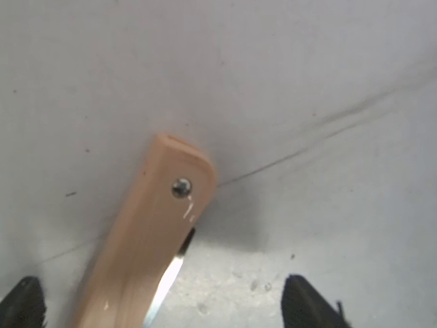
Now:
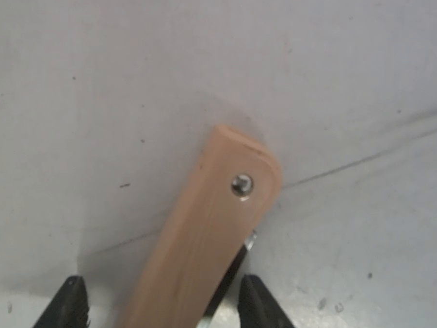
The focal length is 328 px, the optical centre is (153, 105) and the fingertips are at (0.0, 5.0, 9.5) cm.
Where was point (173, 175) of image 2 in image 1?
[117, 181]
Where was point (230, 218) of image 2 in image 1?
[172, 218]
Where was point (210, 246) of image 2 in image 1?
[154, 244]
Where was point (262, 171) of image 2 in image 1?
[199, 174]
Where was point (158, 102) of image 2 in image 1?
[101, 113]
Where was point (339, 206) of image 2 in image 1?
[266, 199]
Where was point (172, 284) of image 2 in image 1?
[120, 283]
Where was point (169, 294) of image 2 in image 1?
[117, 293]
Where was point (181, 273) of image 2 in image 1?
[128, 272]
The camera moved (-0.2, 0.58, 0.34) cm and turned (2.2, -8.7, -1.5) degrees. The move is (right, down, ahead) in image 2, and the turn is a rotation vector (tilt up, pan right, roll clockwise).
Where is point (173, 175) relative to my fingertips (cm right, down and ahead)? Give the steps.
In image 1: (117, 181)
Lens distortion: small
With the camera's turn undone = (117, 181) rotated by (-2.2, 8.7, 1.5) degrees = (165, 194)
Parallax in y = 194 - 175 = 19 px
Pixels from centre = 194 - 105 = 89 px
Depth = (focal length * move down - pixels from centre * move ahead) / parallax = (328 * 0.58 - 89 * 0.34) / 19 = (190.24 - 30.26) / 19 = 159.98 / 19 = 8.4 cm
Right of the camera = (x - centre x) * depth / focal length = (173 - 153) * 8.4 / 328 = 0.5 cm
Down from the camera = (y - centre y) * depth / focal length = (175 - 105) * 8.4 / 328 = 1.8 cm
Offset = (right, down, depth) - fingertips = (0.5, 1.8, 8.4) - (0.0, 5.0, 9.5) = (0.5, -3.2, -1.1) cm
Is that point where the fingertips would close? no
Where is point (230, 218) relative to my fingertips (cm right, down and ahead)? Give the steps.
In image 1: (172, 218)
Lens distortion: small
With the camera's turn undone = (172, 218) rotated by (-2.2, 8.7, 1.5) degrees = (220, 236)
Parallax in y = 236 - 218 = 18 px
Pixels from centre = 236 - 105 = 131 px
Depth = (focal length * move down - pixels from centre * move ahead) / parallax = (328 * 0.58 - 131 * 0.34) / 18 = (190.24 - 44.54) / 18 = 145.7 / 18 = 8.1 cm
Right of the camera ~ 1.9 cm
Down from the camera ~ 2.6 cm
Offset = (right, down, depth) - fingertips = (1.9, 2.6, 8.1) - (0.0, 5.0, 9.5) = (1.9, -2.4, -1.4) cm
Is that point where the fingertips would close? no
